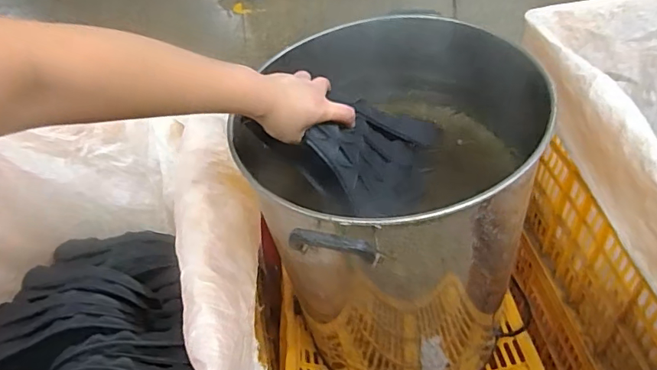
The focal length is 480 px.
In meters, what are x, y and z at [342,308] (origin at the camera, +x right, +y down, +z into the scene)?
(0.026, 0.234, 0.908)

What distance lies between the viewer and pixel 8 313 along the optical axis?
79.6cm

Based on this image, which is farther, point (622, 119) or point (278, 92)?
point (622, 119)

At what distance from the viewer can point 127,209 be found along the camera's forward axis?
99.6cm

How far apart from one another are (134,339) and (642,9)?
105.6 cm

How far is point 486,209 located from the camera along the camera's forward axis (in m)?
0.489

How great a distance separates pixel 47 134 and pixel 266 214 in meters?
0.489

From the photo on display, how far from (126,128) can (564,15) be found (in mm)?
864

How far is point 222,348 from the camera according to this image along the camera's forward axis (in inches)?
19.28

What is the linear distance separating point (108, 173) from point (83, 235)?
144 mm

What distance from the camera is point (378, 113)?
0.640 m

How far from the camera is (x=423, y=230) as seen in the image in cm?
47.3

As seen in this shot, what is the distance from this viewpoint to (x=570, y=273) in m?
0.906

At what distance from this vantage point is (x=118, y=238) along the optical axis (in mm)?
988

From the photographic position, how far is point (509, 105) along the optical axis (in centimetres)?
70.2

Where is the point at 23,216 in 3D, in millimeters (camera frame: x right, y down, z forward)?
(-595, 62, 936)

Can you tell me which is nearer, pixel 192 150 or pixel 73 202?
pixel 192 150

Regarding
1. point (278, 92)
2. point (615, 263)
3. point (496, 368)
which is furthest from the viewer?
point (496, 368)

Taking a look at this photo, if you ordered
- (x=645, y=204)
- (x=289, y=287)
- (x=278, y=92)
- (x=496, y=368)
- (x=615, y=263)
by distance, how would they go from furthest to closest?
(x=289, y=287), (x=496, y=368), (x=615, y=263), (x=645, y=204), (x=278, y=92)

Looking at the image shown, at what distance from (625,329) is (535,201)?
1.122ft

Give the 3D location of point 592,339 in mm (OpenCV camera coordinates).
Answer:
(472, 277, 857)

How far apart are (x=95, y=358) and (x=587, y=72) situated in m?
0.852

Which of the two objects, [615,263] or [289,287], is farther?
[289,287]
